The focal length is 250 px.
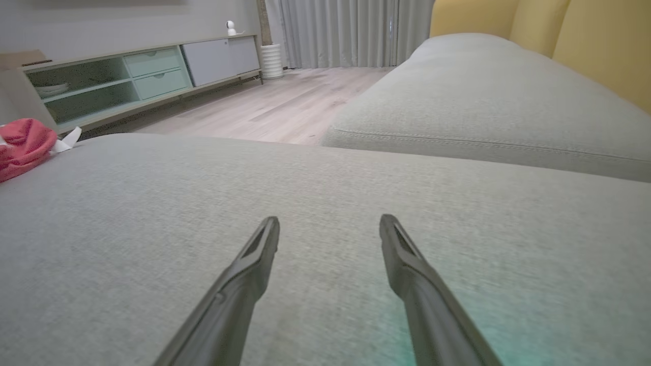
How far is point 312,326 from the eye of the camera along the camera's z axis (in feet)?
0.324

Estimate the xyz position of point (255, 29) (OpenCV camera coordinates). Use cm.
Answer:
(-82.4, -202.9, 286.6)

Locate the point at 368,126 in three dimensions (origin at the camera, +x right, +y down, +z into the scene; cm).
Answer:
(7.3, -13.2, 42.7)

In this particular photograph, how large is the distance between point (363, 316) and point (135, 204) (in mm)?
192

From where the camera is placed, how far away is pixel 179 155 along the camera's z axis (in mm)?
280

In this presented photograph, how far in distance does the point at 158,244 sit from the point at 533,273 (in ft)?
0.649

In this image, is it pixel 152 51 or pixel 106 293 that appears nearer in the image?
pixel 106 293

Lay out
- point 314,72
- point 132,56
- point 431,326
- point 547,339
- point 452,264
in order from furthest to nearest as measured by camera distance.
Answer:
point 314,72, point 132,56, point 452,264, point 547,339, point 431,326

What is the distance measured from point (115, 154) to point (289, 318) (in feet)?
1.111

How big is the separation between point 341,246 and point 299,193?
0.208 ft

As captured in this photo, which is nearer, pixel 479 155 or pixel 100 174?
pixel 100 174

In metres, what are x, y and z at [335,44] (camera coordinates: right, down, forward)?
(0.133, -2.107, 3.294)

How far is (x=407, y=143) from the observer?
39.5cm

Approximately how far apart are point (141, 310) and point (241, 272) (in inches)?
2.77

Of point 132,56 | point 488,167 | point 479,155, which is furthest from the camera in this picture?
point 132,56

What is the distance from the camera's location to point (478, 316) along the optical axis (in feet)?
0.317

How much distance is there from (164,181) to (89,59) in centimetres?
199.4

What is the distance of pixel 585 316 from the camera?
0.092m

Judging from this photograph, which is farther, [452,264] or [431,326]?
[452,264]

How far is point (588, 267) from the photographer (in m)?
0.112

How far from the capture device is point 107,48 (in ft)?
5.637

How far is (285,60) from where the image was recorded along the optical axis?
11.805 ft

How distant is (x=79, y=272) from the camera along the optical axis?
0.444ft
